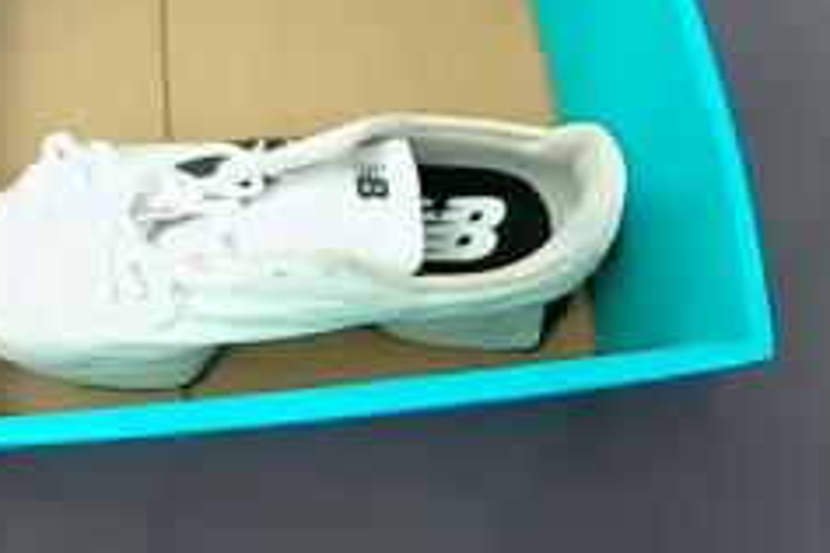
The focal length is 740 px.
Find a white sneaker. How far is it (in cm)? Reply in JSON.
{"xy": [457, 253], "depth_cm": 31.4}
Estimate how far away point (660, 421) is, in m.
0.362
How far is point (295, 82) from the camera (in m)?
0.367
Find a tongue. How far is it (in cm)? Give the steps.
Position in the image: (355, 208)
Opposite edges: (239, 208), (418, 208)
Span in pixels = 418 − 239 = 179 px
Real span ≈ 6.5 cm
Depth = focal length × real span ÷ span in pixels = 740 × 6.5 ÷ 179 = 26.9 cm
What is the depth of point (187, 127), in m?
0.362
